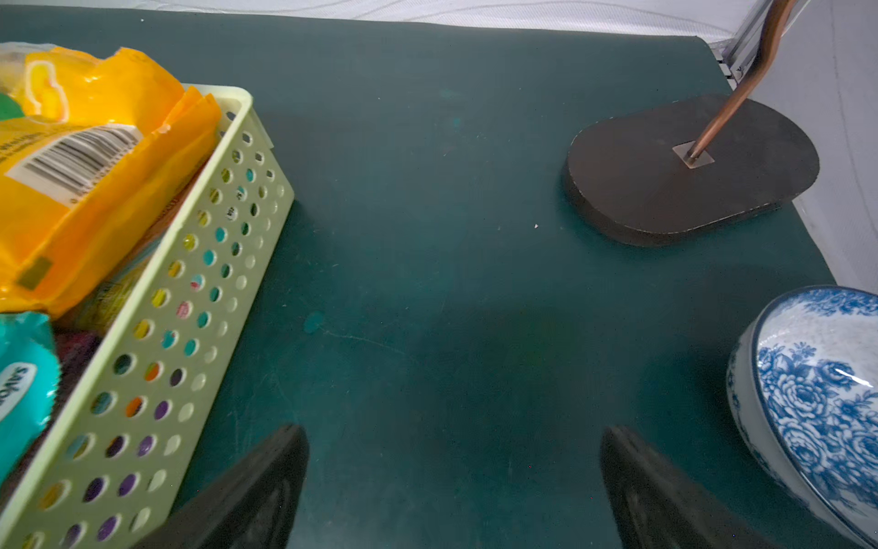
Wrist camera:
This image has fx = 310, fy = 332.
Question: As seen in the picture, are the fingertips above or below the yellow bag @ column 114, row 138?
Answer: below

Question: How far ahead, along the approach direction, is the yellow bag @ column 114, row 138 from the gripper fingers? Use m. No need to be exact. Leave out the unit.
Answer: 0.10

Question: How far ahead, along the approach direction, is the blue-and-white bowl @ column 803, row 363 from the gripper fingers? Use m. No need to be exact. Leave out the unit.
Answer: 0.08

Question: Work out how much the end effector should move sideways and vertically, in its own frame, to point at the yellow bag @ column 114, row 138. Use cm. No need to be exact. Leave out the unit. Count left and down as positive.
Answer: (16, -7)

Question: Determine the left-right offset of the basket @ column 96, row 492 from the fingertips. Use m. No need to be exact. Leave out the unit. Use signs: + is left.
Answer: 0.15

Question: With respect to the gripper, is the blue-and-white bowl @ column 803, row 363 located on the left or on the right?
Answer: right

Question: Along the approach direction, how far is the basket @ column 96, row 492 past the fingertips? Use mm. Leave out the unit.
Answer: 12

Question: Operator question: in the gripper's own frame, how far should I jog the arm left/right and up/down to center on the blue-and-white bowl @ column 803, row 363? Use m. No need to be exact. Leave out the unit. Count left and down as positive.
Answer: (-0.21, 0.04)

